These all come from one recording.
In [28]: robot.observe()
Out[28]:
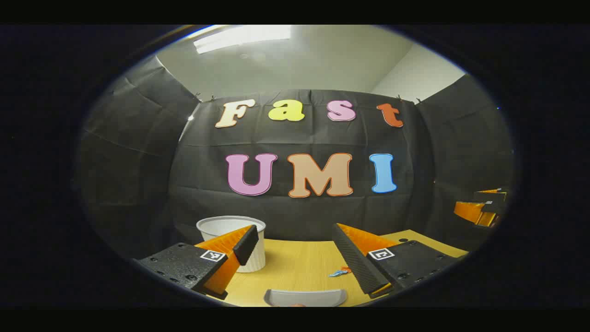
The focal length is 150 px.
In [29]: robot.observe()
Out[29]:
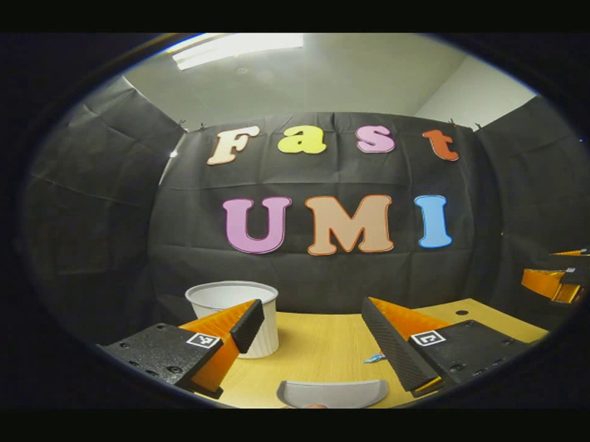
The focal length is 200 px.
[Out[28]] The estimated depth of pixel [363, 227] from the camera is 23.5 inches.
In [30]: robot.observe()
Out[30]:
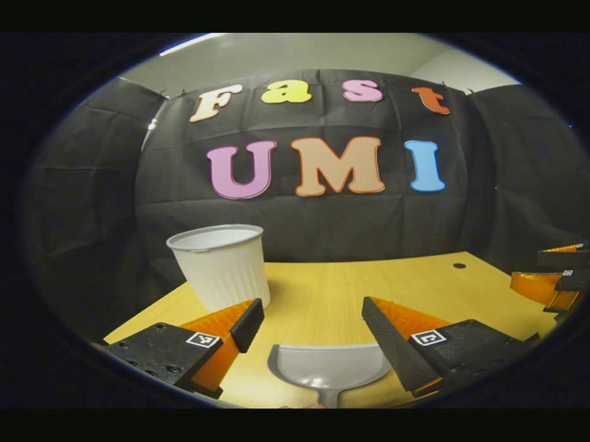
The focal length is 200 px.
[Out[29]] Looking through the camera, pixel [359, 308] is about 23.2 inches away.
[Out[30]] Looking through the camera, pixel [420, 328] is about 3.0 inches away.
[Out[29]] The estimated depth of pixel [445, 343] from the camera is 1.8 inches.
